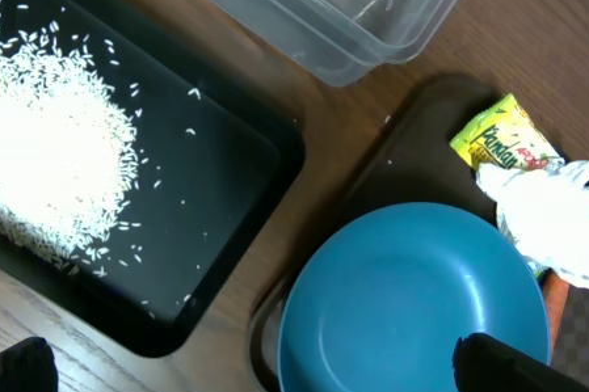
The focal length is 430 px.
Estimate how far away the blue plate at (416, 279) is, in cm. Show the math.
Physical size ≈ 19.3 cm
Edge pixels: (282, 323), (547, 323)
Size in pixels = 547 − 282 = 265 px
Depth = focal length × physical size / size in pixels = 430 × 19.3 / 265 = 31.3 cm
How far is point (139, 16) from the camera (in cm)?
31.2
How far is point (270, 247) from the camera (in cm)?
33.0
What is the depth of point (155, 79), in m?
0.319
